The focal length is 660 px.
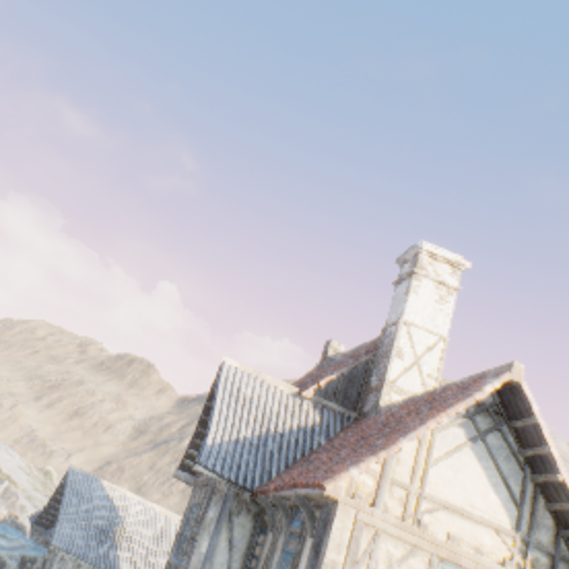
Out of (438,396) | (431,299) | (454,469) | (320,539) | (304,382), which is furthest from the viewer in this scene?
(304,382)

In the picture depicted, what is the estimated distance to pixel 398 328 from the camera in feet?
59.8

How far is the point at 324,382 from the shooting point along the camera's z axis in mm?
18604

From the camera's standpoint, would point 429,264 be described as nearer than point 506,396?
No

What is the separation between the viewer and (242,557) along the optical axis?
15.1 meters

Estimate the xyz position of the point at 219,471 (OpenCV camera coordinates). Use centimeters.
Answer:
(-156, 394, 1508)

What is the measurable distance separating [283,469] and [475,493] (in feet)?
16.8

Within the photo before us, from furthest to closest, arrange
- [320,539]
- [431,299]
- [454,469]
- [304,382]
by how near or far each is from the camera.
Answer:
[304,382], [431,299], [454,469], [320,539]

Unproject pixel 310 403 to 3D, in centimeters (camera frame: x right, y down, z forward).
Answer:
(48, 298, 1845)

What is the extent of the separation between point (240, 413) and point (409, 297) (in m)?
5.46

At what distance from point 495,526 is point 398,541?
5.49 feet

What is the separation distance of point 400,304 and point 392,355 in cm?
162

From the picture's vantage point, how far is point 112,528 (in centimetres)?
2948

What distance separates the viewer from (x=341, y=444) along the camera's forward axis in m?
15.0

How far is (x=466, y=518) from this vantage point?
472 inches

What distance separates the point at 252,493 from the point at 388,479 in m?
4.24

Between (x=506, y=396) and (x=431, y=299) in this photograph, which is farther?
(x=431, y=299)

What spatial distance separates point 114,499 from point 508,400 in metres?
22.7

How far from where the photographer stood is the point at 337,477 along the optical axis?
1071 centimetres

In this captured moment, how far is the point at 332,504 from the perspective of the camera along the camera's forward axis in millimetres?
11612

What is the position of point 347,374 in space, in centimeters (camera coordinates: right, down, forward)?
(151, 230, 1923)

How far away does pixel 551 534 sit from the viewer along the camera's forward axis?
1227 cm

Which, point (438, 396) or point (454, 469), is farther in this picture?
point (438, 396)
